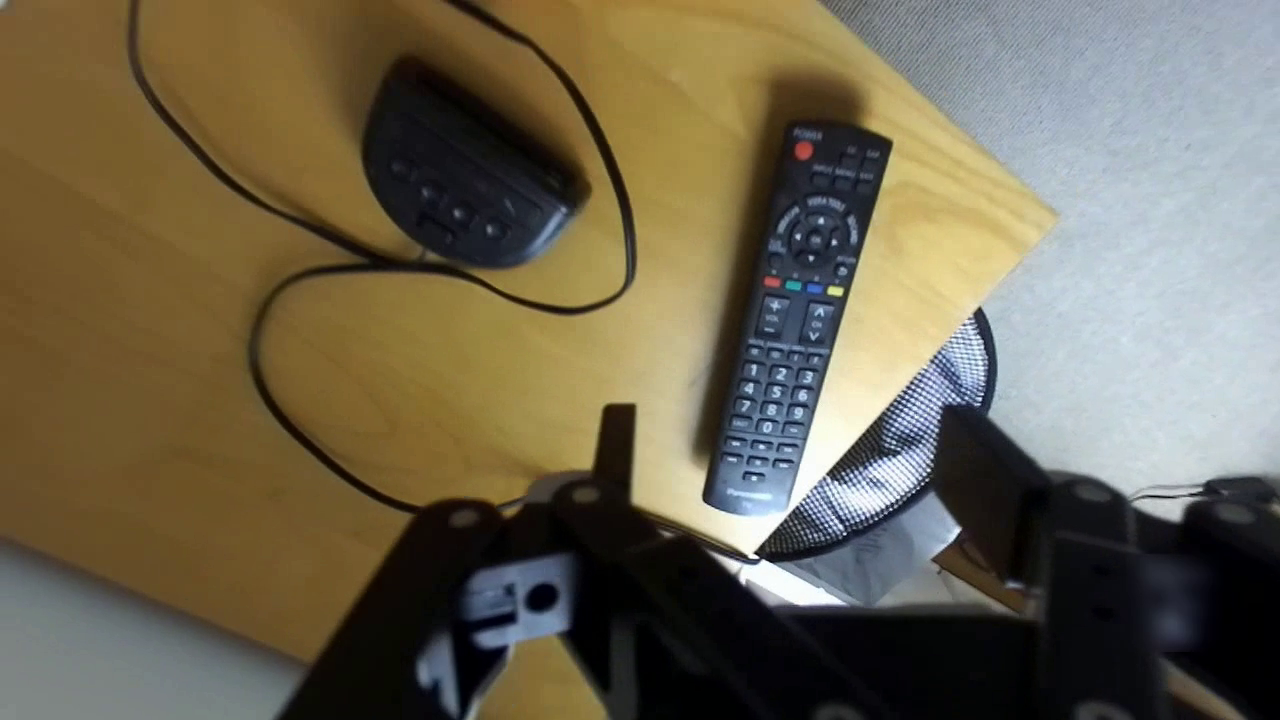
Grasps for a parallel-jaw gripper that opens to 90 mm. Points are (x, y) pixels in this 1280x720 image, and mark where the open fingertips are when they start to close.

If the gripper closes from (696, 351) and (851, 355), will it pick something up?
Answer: Yes

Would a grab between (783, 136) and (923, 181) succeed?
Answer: No

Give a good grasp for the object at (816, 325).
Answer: [[716, 320], [844, 337]]

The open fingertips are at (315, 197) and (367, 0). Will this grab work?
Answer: No

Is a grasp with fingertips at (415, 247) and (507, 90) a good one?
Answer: Yes

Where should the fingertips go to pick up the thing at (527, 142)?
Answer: [[413, 250], [517, 94]]

